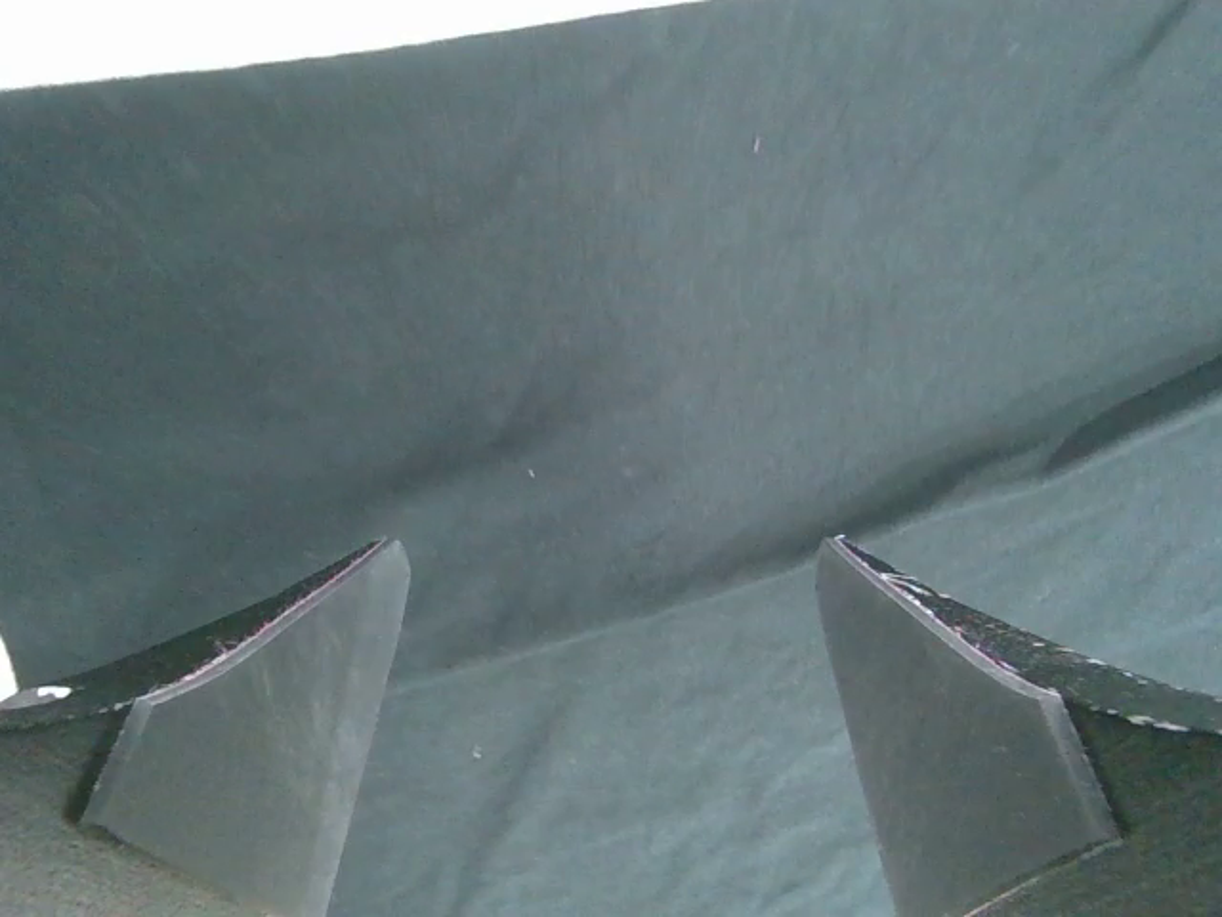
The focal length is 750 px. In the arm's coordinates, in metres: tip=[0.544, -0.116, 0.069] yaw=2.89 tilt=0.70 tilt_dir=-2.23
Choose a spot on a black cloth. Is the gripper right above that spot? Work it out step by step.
Black cloth: pixel (611, 554)
Where the gripper would land: (553, 495)
Offset right in the image ≈ 0.016 m
Offset up in the image ≈ -0.019 m
Image right, in the arm's axes = (cos(yaw), sin(yaw)) = (cos(2.89), sin(2.89)) = (-0.969, 0.249)
Image up, in the arm's axes = (-sin(yaw), cos(yaw)) = (-0.249, -0.969)
Move = offset right × image right + offset up × image up = 0.016 × (-0.969, 0.249) + (-0.019) × (-0.249, -0.969) = (-0.011, 0.022) m
Goal = tip + move = (0.544, -0.116) + (-0.011, 0.022) = (0.533, -0.094) m
Distance to move = √((-0.011)² + 0.022²) = 0.025 m
Lined up (within 0.02 m)? 0.025 ≥ 0.02, so no
